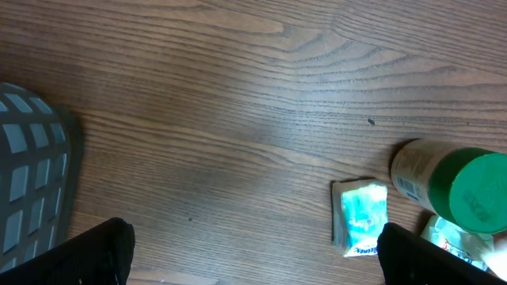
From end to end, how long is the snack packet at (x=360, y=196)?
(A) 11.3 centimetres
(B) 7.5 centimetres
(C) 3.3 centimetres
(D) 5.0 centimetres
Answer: (B)
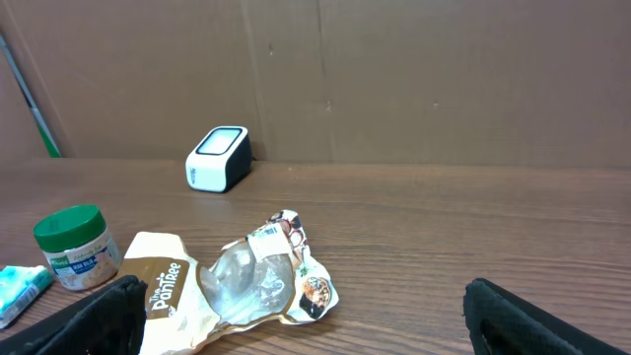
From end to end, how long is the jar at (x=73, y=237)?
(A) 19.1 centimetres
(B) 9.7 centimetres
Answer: (B)
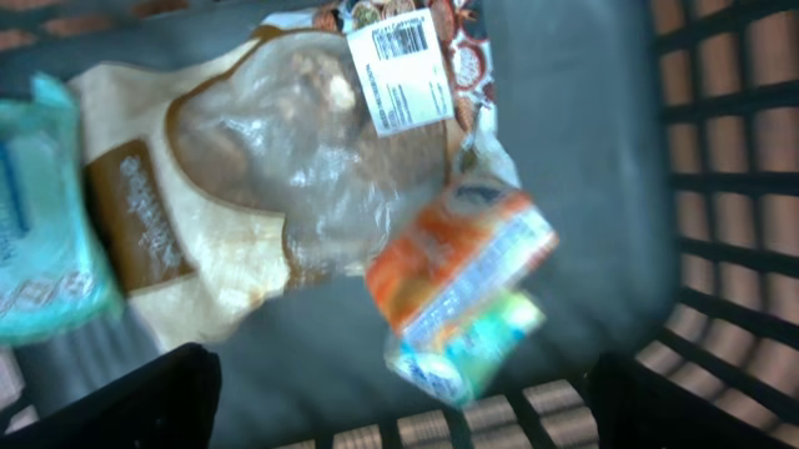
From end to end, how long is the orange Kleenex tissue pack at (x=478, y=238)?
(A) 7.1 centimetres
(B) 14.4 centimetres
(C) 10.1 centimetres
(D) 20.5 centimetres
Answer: (A)
